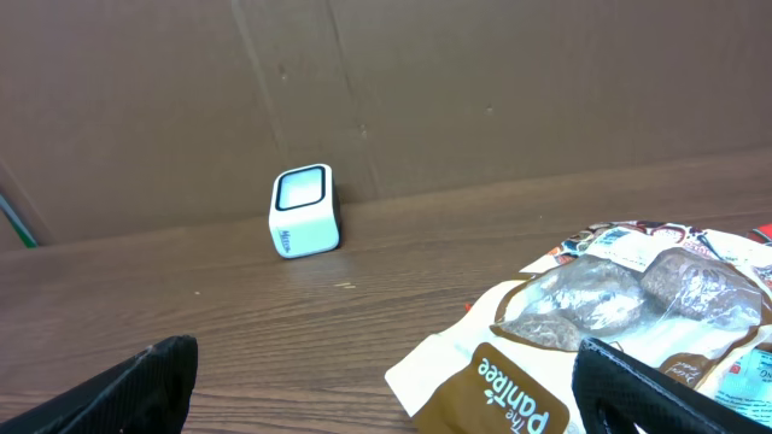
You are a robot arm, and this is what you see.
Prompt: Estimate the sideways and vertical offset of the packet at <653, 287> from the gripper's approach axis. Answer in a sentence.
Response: Move 0.16m to the right and 0.07m down.

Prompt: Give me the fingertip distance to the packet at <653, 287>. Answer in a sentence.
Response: It measures 0.21m.

